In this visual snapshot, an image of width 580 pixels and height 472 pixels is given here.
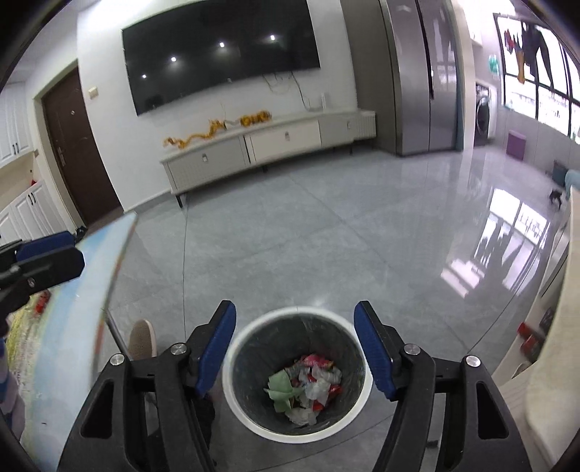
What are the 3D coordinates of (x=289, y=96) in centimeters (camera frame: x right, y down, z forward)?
(-4.6, -129.4, 160.4)

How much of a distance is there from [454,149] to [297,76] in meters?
1.795

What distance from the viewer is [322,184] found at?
1.411 meters

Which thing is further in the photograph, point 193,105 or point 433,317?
point 193,105

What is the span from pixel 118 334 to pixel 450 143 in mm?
2729

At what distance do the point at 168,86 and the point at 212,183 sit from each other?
0.944 metres

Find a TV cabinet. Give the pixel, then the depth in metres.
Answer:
(254, 153), 1.542 metres

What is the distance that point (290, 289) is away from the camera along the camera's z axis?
786mm

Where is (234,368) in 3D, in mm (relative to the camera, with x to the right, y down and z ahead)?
(-105, 210, 337)

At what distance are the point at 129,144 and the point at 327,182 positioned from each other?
163.6 centimetres

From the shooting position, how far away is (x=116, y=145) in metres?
1.267

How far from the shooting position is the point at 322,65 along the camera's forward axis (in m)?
1.513

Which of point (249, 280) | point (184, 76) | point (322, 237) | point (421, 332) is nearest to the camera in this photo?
point (421, 332)

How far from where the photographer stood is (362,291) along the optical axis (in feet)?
2.389

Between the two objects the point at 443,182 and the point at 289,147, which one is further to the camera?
the point at 289,147

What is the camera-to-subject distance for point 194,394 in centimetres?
6.3

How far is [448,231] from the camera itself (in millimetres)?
880

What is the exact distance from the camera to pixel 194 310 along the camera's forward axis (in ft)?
2.529
